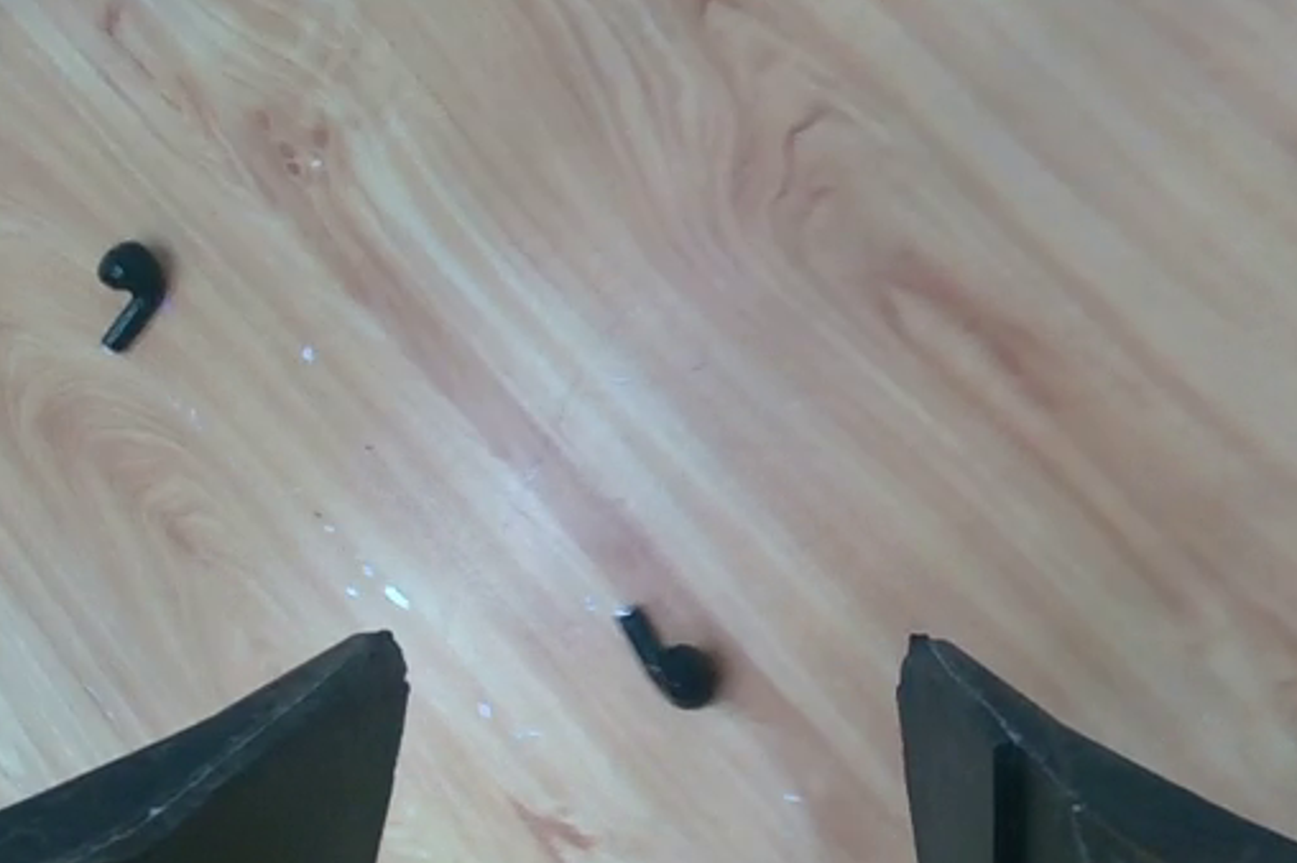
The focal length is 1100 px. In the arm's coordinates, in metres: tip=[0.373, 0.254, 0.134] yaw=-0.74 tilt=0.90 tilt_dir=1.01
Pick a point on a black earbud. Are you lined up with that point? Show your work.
Black earbud: at (131, 271)
Spot straight below the gripper: (773, 605)
Gap right in the picture ≈ -0.176 m
Gap up in the picture ≈ 0.092 m
Picture right, in the arm's axes = (cos(yaw), sin(yaw)) = (cos(-0.74), sin(-0.74)) = (0.738, -0.674)
Picture up, in the arm's axes = (-sin(yaw), cos(yaw)) = (0.674, 0.738)
Move = gap right × picture right + gap up × picture up = -0.176 × (0.738, -0.674) + 0.092 × (0.674, 0.738) = (-0.068, 0.187) m
Goal = tip + move = (0.373, 0.254) + (-0.068, 0.187) = (0.305, 0.441) m
Length of the move = √((-0.068)² + 0.187²) = 0.199 m
Lined up (within 0.02 m)? 0.199 ≥ 0.02, so no
